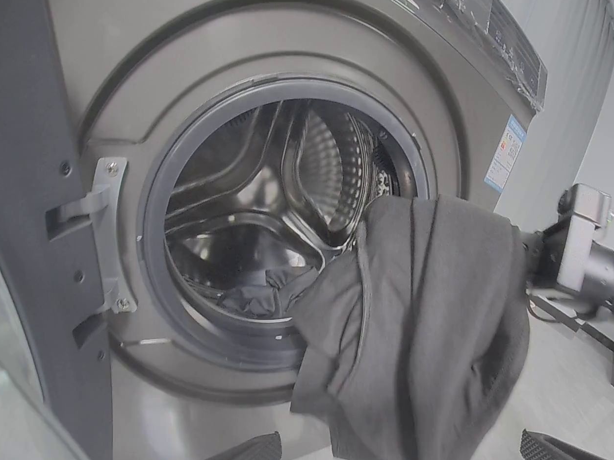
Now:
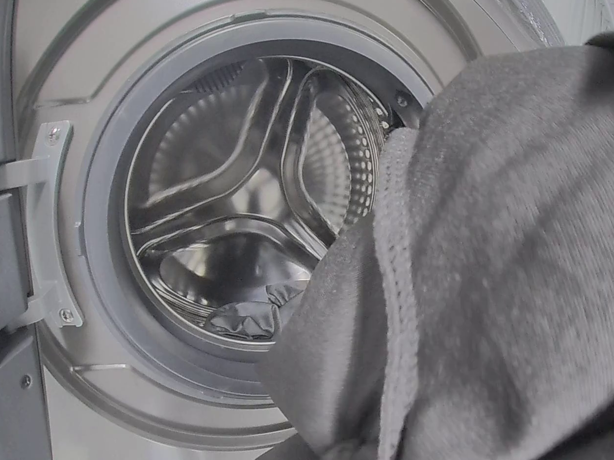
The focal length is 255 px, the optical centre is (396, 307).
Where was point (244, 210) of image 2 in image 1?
[247, 205]
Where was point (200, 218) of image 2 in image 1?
[207, 212]
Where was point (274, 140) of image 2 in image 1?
[274, 143]
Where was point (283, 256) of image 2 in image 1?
[279, 243]
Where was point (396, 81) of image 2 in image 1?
[377, 125]
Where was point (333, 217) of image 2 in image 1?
[324, 206]
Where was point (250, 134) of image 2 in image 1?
[253, 140]
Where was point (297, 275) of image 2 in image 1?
[292, 261]
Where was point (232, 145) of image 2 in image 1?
[237, 150]
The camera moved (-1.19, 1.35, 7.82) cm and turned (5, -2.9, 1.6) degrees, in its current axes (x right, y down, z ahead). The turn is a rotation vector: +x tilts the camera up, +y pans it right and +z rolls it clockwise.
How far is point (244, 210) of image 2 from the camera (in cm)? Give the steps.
In image 1: (247, 205)
Lens distortion: too large to triangulate
Depth ≈ 36.9 cm
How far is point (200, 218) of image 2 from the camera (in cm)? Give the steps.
In image 1: (207, 212)
Lens distortion: too large to triangulate
Depth ≈ 33.6 cm
